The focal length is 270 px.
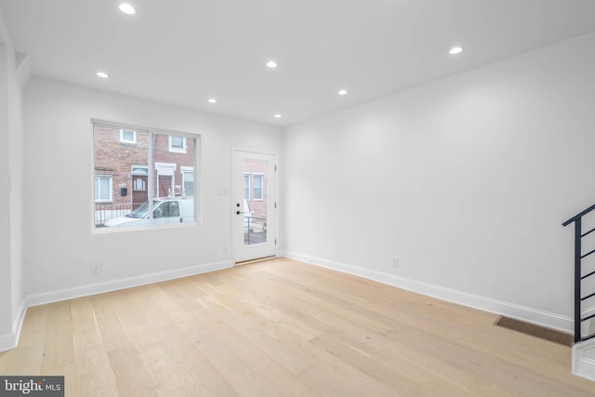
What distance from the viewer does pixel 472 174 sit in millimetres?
3160

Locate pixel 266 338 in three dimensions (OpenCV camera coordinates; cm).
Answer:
(-29, 130, 249)

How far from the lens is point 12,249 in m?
2.43

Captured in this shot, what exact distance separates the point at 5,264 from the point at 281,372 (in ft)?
8.11

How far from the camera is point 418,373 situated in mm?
2020

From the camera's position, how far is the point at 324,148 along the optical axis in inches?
192

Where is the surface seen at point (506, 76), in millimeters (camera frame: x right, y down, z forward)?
(2250, -1313, 2904)

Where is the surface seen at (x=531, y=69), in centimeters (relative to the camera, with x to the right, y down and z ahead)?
(240, -132, 276)

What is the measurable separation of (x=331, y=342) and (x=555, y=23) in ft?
11.1

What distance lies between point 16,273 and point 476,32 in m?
4.90

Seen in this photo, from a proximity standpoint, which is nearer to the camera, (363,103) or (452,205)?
(452,205)

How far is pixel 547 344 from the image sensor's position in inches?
93.7

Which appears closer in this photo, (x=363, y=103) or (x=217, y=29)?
(x=217, y=29)

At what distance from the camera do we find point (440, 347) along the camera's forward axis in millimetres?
2361

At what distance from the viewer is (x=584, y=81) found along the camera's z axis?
2.50 m

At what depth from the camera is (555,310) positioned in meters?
2.64

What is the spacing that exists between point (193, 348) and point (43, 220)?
8.48 ft

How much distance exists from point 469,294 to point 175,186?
4.44 m

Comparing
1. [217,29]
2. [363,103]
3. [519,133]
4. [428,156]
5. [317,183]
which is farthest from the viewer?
[317,183]

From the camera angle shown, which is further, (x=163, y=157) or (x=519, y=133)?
(x=163, y=157)

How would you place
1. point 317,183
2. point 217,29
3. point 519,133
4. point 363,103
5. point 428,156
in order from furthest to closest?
point 317,183 → point 363,103 → point 428,156 → point 519,133 → point 217,29

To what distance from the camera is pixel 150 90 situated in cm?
370

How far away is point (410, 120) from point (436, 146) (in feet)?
1.73
